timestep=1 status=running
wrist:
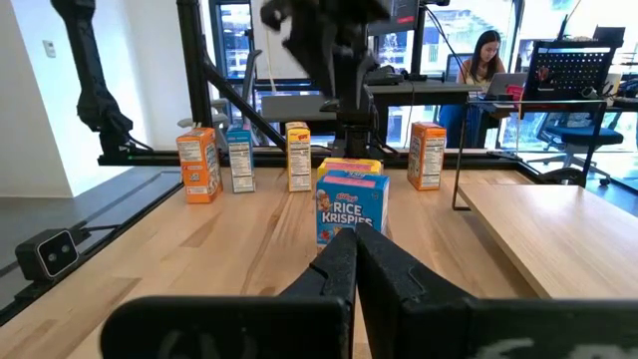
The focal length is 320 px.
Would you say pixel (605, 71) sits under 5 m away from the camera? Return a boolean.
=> True
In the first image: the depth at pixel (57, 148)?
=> Roughly 2.74 m
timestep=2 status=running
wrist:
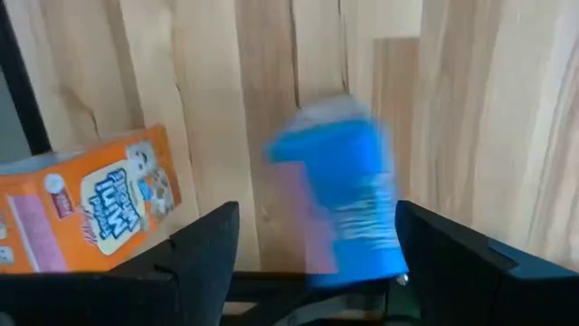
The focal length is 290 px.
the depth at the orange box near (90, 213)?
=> Roughly 0.17 m
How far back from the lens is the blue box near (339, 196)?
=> Roughly 0.13 m
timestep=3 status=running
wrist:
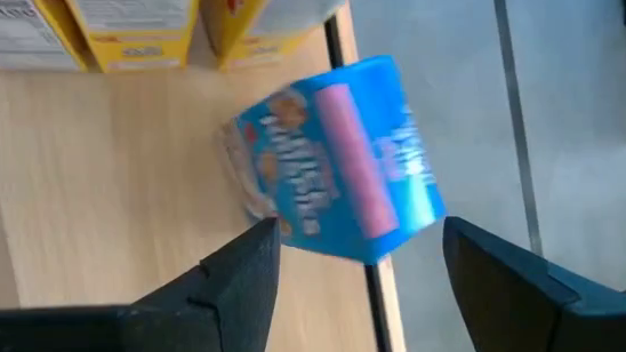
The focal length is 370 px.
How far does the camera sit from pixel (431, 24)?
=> Roughly 1.44 m
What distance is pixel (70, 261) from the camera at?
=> Roughly 0.20 m
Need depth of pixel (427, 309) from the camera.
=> Roughly 1.42 m
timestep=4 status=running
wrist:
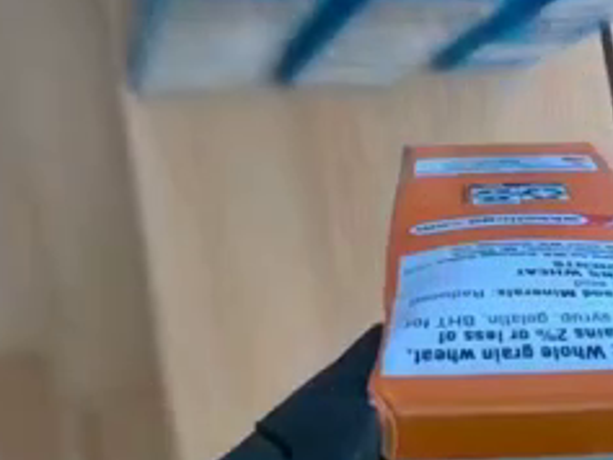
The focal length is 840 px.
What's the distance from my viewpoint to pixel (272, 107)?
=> Roughly 0.30 m
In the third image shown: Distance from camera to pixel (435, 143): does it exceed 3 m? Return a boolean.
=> False
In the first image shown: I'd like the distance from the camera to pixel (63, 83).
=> Roughly 2.75 m
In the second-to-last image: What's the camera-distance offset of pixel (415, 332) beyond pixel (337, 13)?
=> Roughly 1.12 m
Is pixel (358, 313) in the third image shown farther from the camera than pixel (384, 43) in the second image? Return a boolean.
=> True
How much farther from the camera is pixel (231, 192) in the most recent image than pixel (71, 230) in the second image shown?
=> 0.14 m
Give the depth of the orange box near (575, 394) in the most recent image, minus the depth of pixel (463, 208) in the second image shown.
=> -0.17 m
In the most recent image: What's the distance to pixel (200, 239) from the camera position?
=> Roughly 0.29 m
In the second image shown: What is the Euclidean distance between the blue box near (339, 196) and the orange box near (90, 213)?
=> Roughly 0.14 m
